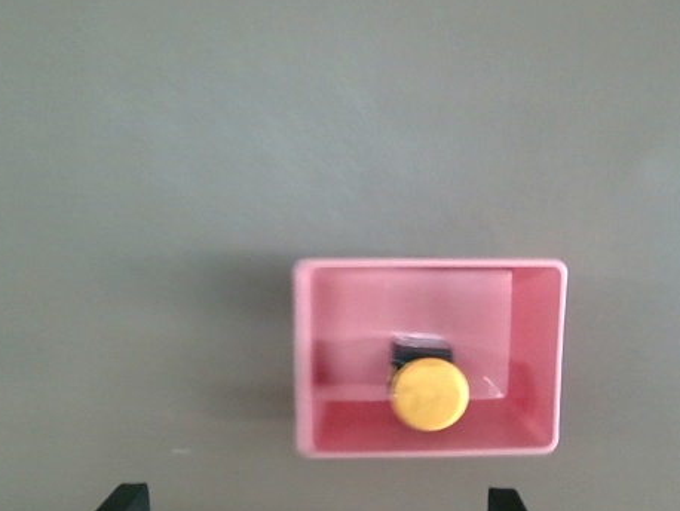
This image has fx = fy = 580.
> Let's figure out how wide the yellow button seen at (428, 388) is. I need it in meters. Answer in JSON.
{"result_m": 0.04}
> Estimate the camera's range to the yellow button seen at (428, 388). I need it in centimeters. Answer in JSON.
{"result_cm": 30}
